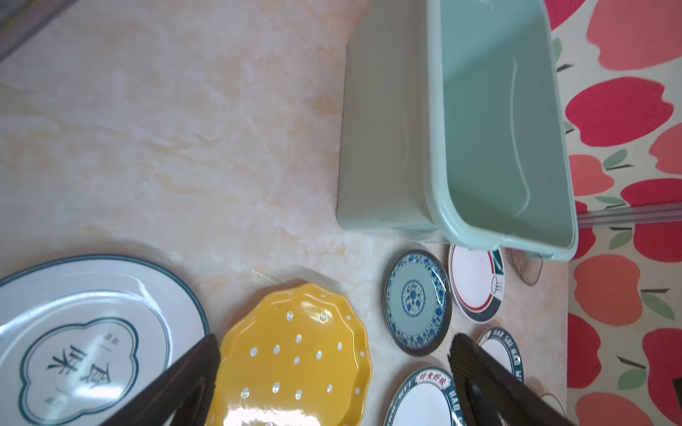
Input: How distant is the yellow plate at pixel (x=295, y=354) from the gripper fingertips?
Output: approximately 227 mm
